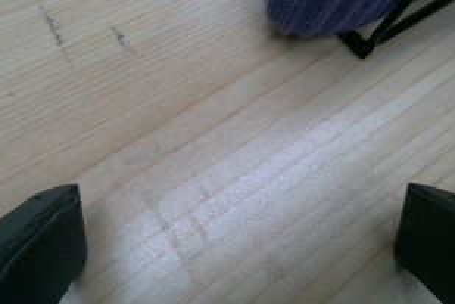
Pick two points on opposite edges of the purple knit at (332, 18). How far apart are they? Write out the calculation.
Real size ≈ 3.6 cm
Endpoints: (270, 18), (377, 18)
Apparent size = 377 − 270 = 107 px
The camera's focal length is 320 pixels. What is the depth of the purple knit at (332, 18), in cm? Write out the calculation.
Distance = focal length × real size ÷ apparent size = 320 × 3.6 ÷ 107 = 10.8 cm
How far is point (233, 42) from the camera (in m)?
0.124
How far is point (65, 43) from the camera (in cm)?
12.5
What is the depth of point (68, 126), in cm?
11.3
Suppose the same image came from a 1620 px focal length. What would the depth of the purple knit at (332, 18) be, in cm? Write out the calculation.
Distance = focal length × real size ÷ apparent size = 1620 × 3.6 ÷ 107 = 54.5 cm
